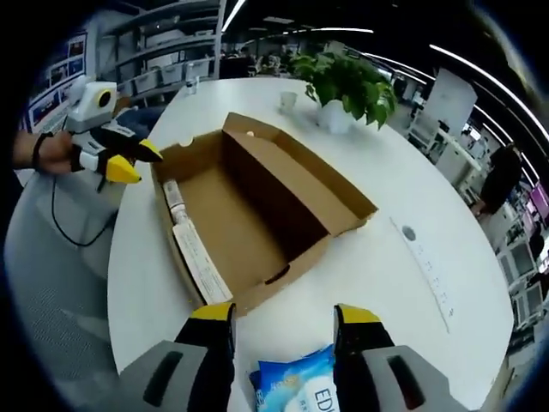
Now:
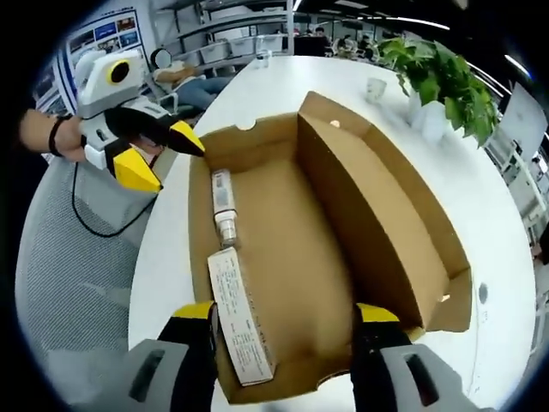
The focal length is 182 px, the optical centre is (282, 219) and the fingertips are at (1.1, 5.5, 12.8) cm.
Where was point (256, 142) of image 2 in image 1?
[194, 155]
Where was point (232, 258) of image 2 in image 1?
[190, 224]
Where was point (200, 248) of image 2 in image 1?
[166, 224]
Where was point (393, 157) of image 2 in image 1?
[298, 150]
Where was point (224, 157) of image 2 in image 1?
[171, 168]
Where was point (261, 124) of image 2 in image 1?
[196, 140]
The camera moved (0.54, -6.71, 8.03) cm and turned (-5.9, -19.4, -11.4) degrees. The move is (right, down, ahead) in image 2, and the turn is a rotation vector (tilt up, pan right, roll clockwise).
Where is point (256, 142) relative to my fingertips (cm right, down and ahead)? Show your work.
In image 1: (194, 155)
Lens distortion: too large to triangulate
Depth ≈ 25.0 cm
Right of the camera ≈ -3.8 cm
Down from the camera ≈ -11.4 cm
Offset = (right, down, depth) - fingertips = (-3.8, -11.4, 25.0) - (1.1, 5.5, 12.8) = (-4.9, -16.9, 12.2) cm
Between the fingers? no
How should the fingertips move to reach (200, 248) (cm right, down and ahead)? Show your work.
In image 1: (166, 224)
Lens distortion: too large to triangulate
Depth ≈ 14.9 cm
Right of the camera ≈ -7.4 cm
Down from the camera ≈ 2.6 cm
Offset = (right, down, depth) - fingertips = (-7.4, 2.6, 14.9) - (1.1, 5.5, 12.8) = (-8.5, -2.9, 2.1) cm
Between the fingers? no
